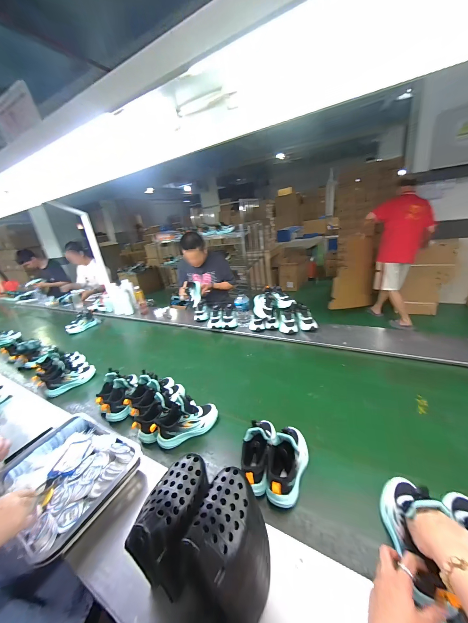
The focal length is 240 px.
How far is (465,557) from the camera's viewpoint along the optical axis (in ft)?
1.028

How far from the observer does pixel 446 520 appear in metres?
0.392

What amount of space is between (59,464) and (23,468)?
10.2 cm

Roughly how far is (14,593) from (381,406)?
3.300 feet

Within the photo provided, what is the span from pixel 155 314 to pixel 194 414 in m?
1.051

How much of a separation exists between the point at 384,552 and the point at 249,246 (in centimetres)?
213.8

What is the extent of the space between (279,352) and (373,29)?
1.384 metres

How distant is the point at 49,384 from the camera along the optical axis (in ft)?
3.353

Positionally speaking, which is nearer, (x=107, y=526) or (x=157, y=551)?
(x=157, y=551)

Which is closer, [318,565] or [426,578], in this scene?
[426,578]

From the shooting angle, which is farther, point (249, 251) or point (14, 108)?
point (249, 251)

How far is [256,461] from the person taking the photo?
1.971ft

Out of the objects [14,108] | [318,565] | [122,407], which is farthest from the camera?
[14,108]

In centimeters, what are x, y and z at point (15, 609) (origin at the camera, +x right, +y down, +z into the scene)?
(-44.0, 60.0, 47.6)

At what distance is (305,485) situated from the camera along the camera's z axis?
22.86 inches

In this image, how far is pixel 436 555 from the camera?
33.3 centimetres

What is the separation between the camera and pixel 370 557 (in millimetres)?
441

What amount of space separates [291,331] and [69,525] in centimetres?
100.8

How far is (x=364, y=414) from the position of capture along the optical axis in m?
0.751

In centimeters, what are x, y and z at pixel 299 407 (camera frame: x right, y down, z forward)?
(22.5, 33.0, 80.9)

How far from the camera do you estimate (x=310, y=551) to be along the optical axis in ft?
1.481

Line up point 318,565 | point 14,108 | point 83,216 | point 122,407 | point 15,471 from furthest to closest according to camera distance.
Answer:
point 83,216 > point 14,108 > point 122,407 > point 15,471 > point 318,565

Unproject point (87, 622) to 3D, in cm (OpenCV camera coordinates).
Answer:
(-30.9, 65.9, 49.9)
